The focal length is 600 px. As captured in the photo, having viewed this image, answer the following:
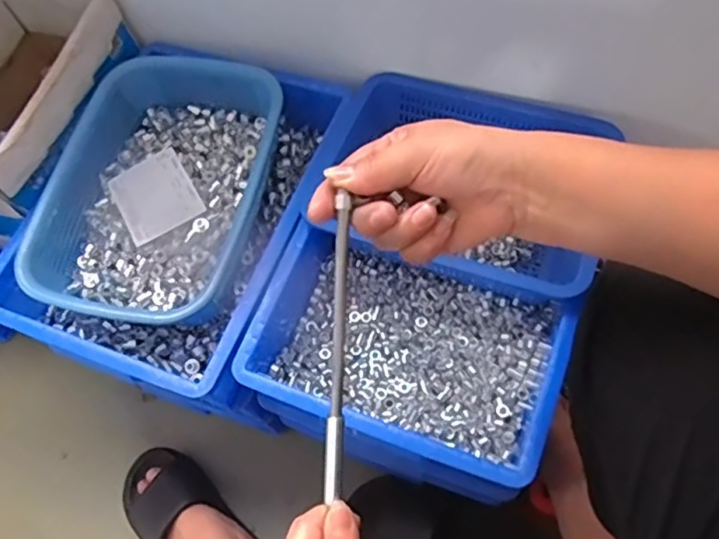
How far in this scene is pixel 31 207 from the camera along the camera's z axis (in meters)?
0.71

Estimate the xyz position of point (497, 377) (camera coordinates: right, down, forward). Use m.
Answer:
(0.145, 0.113, 0.634)

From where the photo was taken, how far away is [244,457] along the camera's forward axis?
880 millimetres

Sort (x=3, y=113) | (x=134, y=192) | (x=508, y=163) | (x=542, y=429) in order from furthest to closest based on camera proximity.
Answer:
1. (x=3, y=113)
2. (x=134, y=192)
3. (x=542, y=429)
4. (x=508, y=163)

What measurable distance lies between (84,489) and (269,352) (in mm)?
451

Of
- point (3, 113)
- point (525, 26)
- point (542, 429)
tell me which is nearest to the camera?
point (542, 429)

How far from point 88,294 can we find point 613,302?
57.8 centimetres

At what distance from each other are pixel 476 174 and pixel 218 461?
704 mm

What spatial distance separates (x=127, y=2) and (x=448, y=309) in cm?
57.7

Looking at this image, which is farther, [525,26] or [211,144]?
[211,144]

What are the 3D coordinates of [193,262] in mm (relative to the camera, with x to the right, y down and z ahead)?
(-190, -8, 688)

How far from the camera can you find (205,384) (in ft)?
1.97

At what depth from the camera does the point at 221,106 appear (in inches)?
31.65

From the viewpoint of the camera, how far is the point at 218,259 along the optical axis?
0.67m

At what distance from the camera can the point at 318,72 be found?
782 mm

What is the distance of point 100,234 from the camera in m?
0.73

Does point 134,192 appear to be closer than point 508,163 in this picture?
No

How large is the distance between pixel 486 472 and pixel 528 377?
127 mm

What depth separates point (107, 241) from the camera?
71.9cm

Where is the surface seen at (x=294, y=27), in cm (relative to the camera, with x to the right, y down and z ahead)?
(-8.0, -29.7, 73.9)

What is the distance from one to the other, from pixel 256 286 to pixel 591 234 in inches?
14.83

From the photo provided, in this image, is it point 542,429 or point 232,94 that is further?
point 232,94

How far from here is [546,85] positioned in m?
0.70
